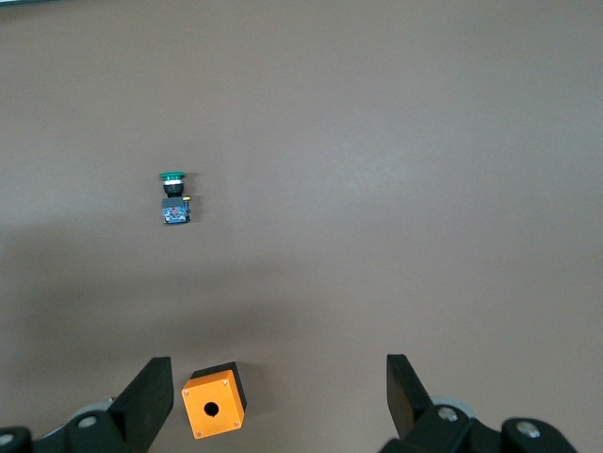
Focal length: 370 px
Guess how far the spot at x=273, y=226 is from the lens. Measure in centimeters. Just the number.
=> 58.7
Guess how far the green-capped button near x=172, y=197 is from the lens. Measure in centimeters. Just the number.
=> 55.3
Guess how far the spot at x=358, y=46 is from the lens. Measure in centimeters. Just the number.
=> 57.0
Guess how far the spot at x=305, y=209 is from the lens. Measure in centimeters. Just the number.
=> 58.5
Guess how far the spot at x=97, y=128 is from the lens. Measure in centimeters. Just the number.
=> 57.4
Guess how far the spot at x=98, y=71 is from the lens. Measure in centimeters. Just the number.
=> 56.9
